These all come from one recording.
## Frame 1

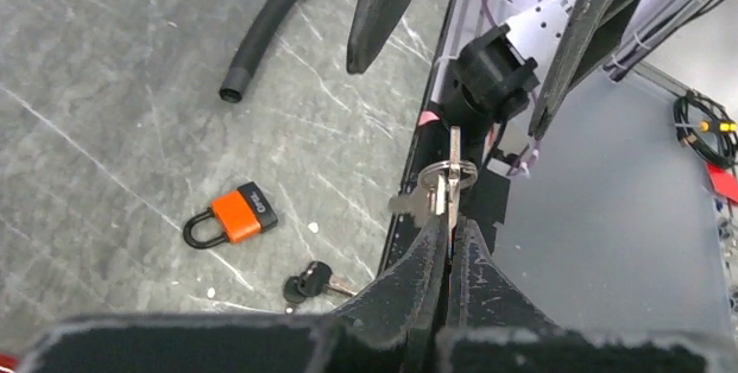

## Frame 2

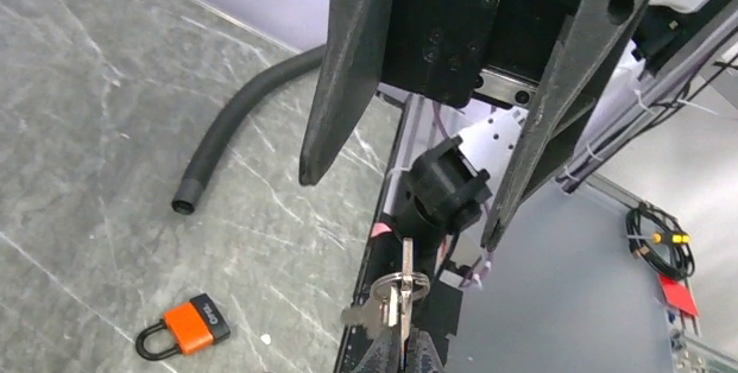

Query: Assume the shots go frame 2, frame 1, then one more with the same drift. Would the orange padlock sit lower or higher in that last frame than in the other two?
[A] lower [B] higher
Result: [B]
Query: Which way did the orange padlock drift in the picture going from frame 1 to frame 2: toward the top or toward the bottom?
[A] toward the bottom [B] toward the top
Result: [A]
